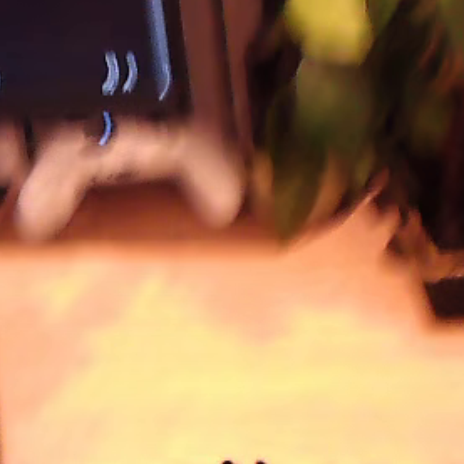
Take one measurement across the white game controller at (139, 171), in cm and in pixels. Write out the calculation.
Real span ≈ 15.0 cm
Opposite edges: (26, 180), (238, 165)
Apparent span = √((238 - 26)² + (180 - 165)²) = 213 px
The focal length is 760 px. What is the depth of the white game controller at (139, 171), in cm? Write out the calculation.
Depth = focal length · real span / apparent span = 760 · 15.0 / 213 = 53.5 cm
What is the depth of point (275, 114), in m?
0.440
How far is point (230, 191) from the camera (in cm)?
51.9
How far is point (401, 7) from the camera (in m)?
0.337
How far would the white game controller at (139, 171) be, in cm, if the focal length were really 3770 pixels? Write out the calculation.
Depth = focal length · real span / apparent span = 3770 · 15.0 / 213 = 265.5 cm
